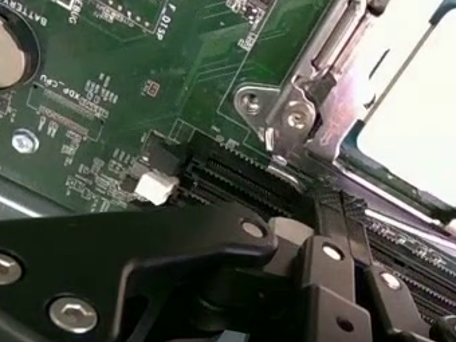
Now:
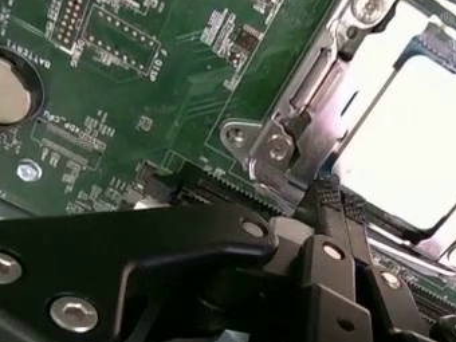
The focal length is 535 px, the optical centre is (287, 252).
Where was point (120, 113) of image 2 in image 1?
[123, 76]
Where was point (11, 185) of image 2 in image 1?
[6, 158]
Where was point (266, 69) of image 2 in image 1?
[285, 26]
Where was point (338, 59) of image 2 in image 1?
[367, 13]
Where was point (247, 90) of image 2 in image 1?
[264, 50]
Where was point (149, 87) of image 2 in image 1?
[155, 47]
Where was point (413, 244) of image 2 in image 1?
[444, 224]
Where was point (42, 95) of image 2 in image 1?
[38, 56]
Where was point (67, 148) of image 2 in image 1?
[66, 116]
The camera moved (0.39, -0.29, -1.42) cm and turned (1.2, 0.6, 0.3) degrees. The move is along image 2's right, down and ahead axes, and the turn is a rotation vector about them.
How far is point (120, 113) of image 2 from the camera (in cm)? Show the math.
Match in image 1: (123, 76)
Lens distortion: small
With the camera's turn undone = (123, 76) rotated by (-1.2, -0.6, -0.3) degrees = (117, 89)
Parallax in y = 89 - 113 = -24 px
Pixels from centre = 89 - 252 = -163 px
Depth = (focal length * move down - pixels from centre * move ahead) / parallax = (535 * (-0.29) - (-163) * (-1.42)) / (-24) = (-155.15 - 231.46) / (-24) = -386.61 / (-24) = 16.1 cm
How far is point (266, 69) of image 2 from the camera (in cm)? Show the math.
Match in image 1: (285, 26)
Lens distortion: small
With the camera's turn undone = (285, 26) rotated by (-1.2, -0.6, -0.3) degrees = (278, 39)
Parallax in y = 39 - 69 = -30 px
Pixels from centre = 39 - 252 = -213 px
Depth = (focal length * move down - pixels from centre * move ahead) / parallax = (535 * (-0.29) - (-213) * (-1.42)) / (-30) = (-155.15 - 302.46) / (-30) = -457.61 / (-30) = 15.3 cm
